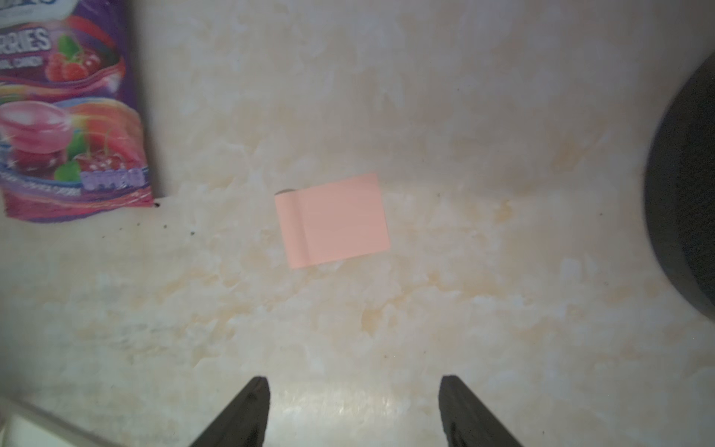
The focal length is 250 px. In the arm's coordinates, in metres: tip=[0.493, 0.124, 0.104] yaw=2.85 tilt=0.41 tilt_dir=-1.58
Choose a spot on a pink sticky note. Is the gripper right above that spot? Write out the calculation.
Pink sticky note: pixel (333, 225)
Spot straight below the gripper: (370, 298)
Error right in the picture ≈ -0.029 m
Error up in the picture ≈ 0.050 m
Picture right, in the arm's axes = (cos(yaw), sin(yaw)) = (cos(2.85), sin(2.85)) = (-0.958, 0.287)
Picture up, in the arm's axes = (-sin(yaw), cos(yaw)) = (-0.287, -0.958)
Move = error right * picture right + error up * picture up = -0.029 * (-0.958, 0.287) + 0.050 * (-0.287, -0.958) = (0.013, -0.056) m
Target = tip + move = (0.493, 0.124) + (0.013, -0.056) = (0.506, 0.068) m
Length of the move = sqrt(0.013^2 + (-0.056)^2) = 0.057 m
Lined up (within 0.02 m)? 0.057 >= 0.02, so no
